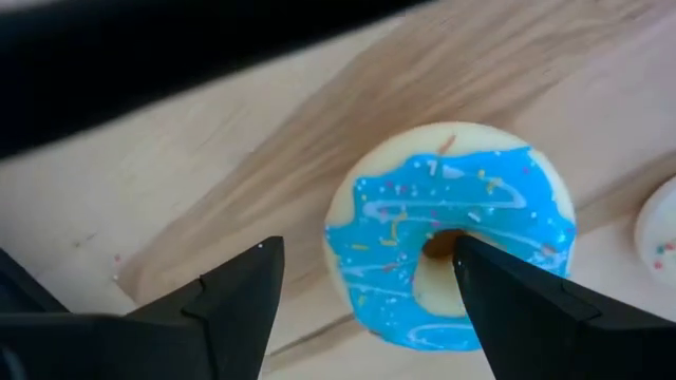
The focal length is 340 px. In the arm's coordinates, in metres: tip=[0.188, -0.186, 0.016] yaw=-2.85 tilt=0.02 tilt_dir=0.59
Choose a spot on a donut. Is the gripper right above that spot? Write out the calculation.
Donut: pixel (454, 175)
Going straight down, the gripper lands at: (370, 240)
Error right in the picture ~ 0.025 m
Error up in the picture ~ 0.025 m
Picture right, in the arm's axes = (cos(yaw), sin(yaw)) = (cos(-2.85), sin(-2.85)) = (-0.958, -0.287)
Picture up, in the arm's axes = (-sin(yaw), cos(yaw)) = (0.287, -0.958)
Move = error right * picture right + error up * picture up = 0.025 * (-0.958, -0.287) + 0.025 * (0.287, -0.958) = (-0.017, -0.031) m
Target = tip + move = (0.188, -0.186) + (-0.017, -0.031) = (0.171, -0.217) m
Length of the move = sqrt((-0.017)**2 + (-0.031)**2) = 0.035 m
Lined up (within 0.02 m)? 0.035 >= 0.02, so no
